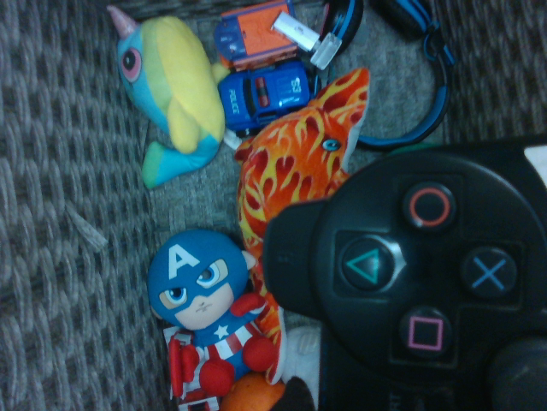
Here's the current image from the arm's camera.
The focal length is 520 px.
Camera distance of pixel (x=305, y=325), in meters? 0.557
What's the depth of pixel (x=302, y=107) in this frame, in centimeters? 53.9
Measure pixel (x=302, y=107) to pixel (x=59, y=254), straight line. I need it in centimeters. 28.0
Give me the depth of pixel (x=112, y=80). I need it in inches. 21.4
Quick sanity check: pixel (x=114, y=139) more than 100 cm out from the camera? No.
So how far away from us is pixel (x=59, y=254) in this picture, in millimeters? 378
